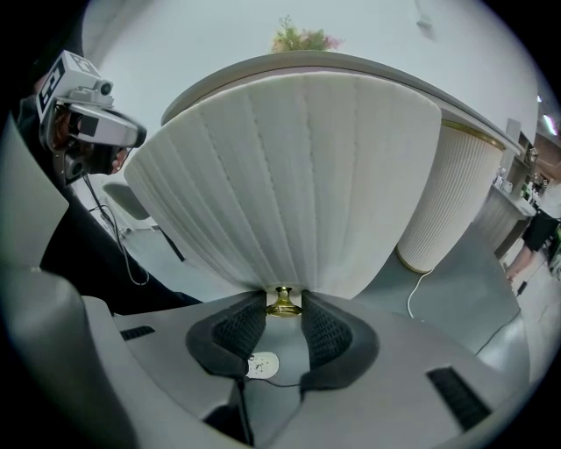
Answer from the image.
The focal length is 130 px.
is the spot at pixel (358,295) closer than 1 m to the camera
Yes
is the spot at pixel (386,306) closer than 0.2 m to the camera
No
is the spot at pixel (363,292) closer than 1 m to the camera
Yes
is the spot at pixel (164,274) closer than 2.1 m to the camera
Yes
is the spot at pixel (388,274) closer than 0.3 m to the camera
No
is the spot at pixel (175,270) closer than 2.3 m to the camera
Yes
